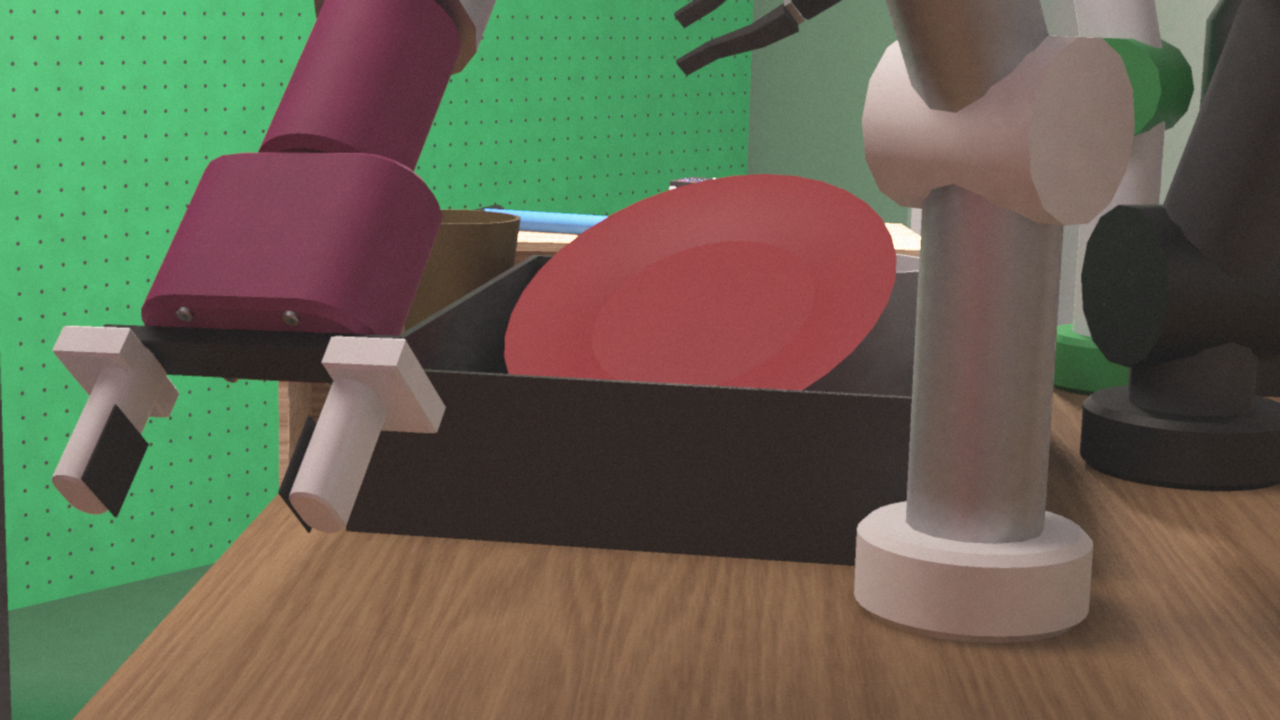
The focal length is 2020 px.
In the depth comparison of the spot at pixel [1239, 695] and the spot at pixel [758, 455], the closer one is the spot at pixel [1239, 695].
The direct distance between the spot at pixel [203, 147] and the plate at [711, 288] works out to 119.5 inches.
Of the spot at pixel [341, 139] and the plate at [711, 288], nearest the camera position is the spot at pixel [341, 139].
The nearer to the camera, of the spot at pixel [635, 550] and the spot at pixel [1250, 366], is the spot at pixel [635, 550].
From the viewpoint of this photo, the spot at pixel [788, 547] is 34.5 inches away.
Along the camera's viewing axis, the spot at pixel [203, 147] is 155.6 inches out.
